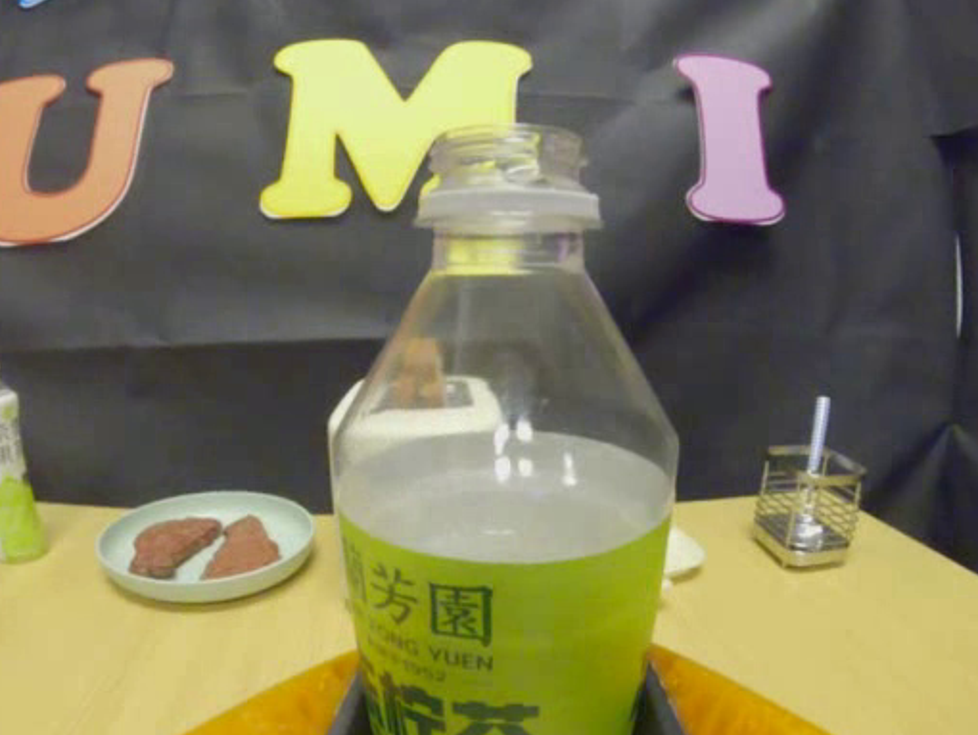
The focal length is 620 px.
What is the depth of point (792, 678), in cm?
31.9
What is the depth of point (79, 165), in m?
0.55
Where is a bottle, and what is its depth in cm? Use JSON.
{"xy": [505, 511], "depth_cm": 8.9}
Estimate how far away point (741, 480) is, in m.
0.80
